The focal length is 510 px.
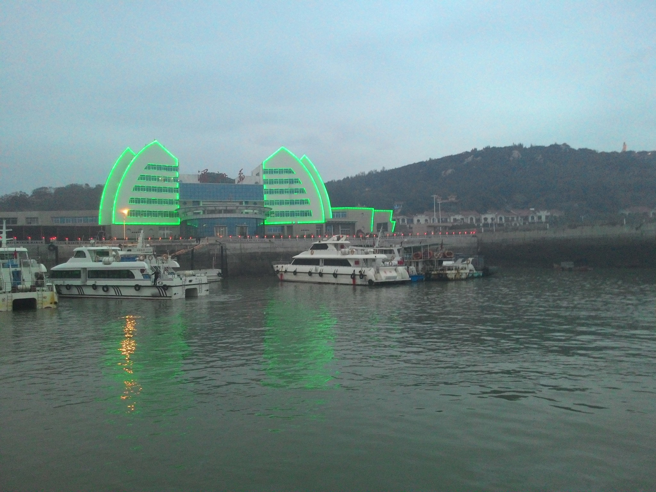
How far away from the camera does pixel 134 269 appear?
1507 inches

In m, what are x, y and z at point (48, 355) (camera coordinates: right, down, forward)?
(-10.37, 4.06, 19.11)

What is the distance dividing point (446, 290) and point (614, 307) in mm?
14181

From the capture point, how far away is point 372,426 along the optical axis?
1109 cm

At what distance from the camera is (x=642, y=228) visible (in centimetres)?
5803

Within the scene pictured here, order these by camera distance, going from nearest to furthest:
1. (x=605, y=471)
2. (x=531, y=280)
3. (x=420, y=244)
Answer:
1. (x=605, y=471)
2. (x=531, y=280)
3. (x=420, y=244)

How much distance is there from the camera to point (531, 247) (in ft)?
228

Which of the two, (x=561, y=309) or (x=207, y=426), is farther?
(x=561, y=309)

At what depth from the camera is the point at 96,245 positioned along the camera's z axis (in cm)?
6400

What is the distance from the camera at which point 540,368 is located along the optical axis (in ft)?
51.2

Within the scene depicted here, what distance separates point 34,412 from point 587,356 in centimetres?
1627

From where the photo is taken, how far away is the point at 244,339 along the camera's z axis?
70.3ft

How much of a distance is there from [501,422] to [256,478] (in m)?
5.50

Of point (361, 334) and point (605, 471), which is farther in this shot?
point (361, 334)

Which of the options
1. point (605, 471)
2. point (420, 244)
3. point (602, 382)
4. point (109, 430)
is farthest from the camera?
point (420, 244)

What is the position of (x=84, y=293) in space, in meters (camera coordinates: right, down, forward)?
(-18.85, 3.66, 39.81)

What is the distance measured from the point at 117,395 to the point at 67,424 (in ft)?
7.38

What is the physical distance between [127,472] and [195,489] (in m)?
1.54

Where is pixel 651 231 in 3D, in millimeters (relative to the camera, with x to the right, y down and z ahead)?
(35823, -1579, 57000)

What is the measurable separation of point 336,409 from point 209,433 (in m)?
3.03

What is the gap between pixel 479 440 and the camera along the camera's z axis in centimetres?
1021

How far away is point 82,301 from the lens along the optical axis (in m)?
37.8

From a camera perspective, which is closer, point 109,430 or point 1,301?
point 109,430
